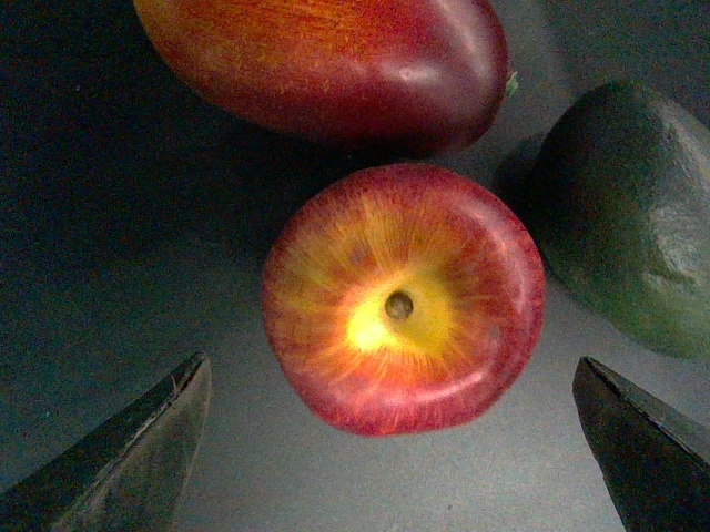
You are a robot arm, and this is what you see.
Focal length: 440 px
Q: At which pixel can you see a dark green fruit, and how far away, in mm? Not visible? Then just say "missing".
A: x=632, y=212, 117 millimetres
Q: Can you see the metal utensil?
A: Nope
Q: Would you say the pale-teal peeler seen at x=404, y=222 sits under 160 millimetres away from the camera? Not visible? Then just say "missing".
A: missing
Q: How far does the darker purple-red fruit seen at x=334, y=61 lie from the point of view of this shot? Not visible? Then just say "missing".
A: 100 millimetres
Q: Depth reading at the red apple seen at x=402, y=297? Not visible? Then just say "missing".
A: 100 millimetres
